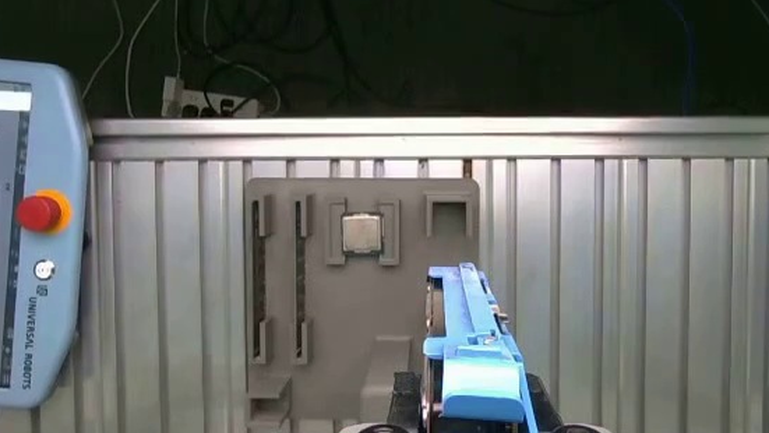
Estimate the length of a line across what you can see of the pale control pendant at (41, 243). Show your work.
Actual size: about 29.0 cm
Edge pixels: (41, 63), (41, 402)
Size in the image = 402 - 63 = 339 px
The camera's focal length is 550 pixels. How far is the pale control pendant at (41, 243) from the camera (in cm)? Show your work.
Depth = focal length * actual size / size in the image = 550 * 29.0 / 339 = 47.1 cm
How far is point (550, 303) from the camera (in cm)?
50.4
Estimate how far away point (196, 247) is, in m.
0.500
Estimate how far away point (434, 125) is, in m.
0.498
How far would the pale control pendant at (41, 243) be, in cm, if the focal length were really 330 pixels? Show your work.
Depth = focal length * actual size / size in the image = 330 * 29.0 / 339 = 28.2 cm
